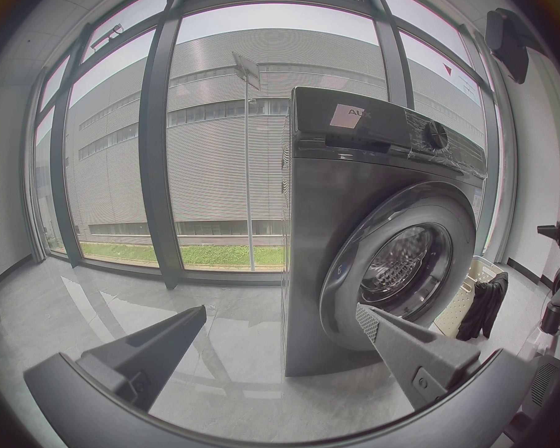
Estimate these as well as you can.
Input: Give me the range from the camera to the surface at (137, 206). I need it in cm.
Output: Approximately 90.1 cm.
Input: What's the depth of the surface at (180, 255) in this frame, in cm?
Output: Approximately 100.3 cm.
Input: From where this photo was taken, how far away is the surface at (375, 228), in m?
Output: Approximately 0.249 m.
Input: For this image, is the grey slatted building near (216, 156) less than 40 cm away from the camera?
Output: Nope.
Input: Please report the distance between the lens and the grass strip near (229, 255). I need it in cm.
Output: Approximately 103.3 cm.
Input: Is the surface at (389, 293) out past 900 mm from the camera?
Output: Nope.
